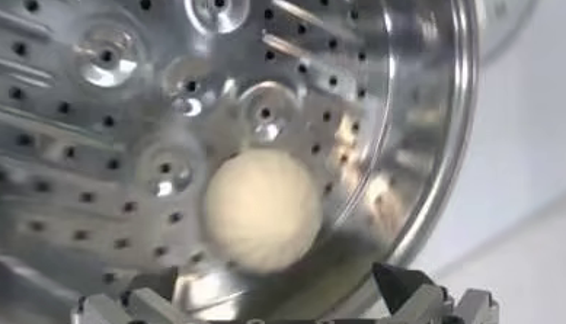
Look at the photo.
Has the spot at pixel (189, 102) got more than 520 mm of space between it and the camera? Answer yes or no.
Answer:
no
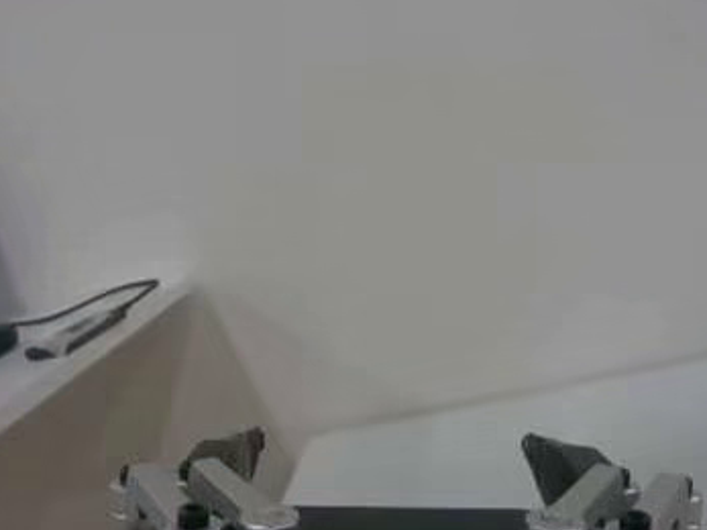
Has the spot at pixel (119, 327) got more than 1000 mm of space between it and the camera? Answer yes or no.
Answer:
no
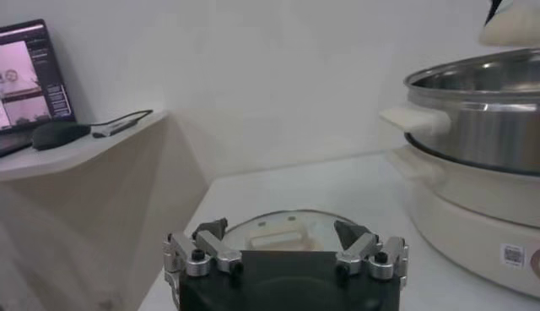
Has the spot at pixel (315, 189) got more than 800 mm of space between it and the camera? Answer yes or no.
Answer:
no
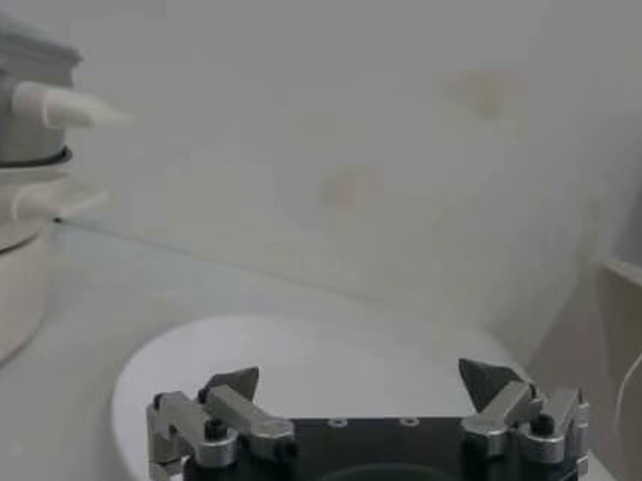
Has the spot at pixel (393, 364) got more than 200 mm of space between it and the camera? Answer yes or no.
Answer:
yes
